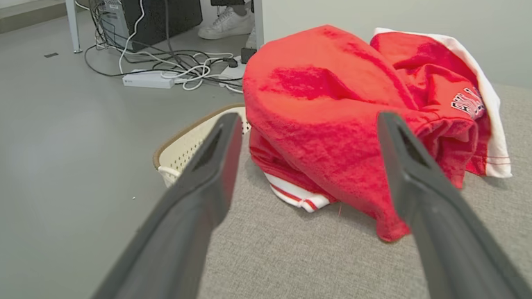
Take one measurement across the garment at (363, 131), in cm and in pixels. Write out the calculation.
Real span ≈ 22.3 cm
Edges: (250, 151), (499, 109)
Apparent span = √((499 − 250)² + (151 − 109)²) = 253 px
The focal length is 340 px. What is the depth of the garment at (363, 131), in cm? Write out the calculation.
Depth = focal length × real span / apparent span = 340 × 22.3 / 253 = 30.0 cm
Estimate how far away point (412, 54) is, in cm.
32.2
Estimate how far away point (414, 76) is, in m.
0.321
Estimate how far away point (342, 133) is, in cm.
25.5
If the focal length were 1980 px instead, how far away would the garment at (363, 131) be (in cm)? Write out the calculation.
Depth = focal length × real span / apparent span = 1980 × 22.3 / 253 = 174.5 cm
